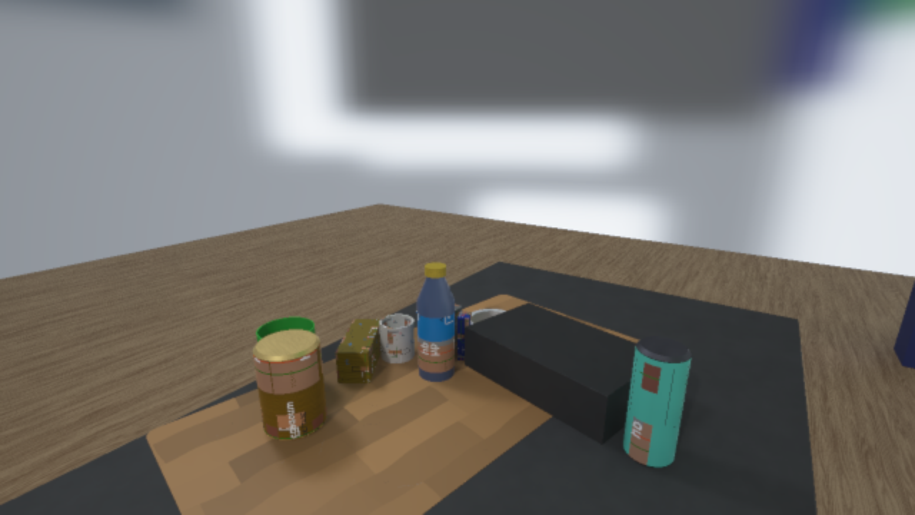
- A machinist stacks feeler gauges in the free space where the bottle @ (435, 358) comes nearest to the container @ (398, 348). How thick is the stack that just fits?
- 28 millimetres.
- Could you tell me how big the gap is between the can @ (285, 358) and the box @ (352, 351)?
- 55 millimetres.
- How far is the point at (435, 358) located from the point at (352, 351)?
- 116 millimetres.
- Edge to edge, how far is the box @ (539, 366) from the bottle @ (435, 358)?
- 19 millimetres.
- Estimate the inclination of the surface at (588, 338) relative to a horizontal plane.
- 0 degrees.
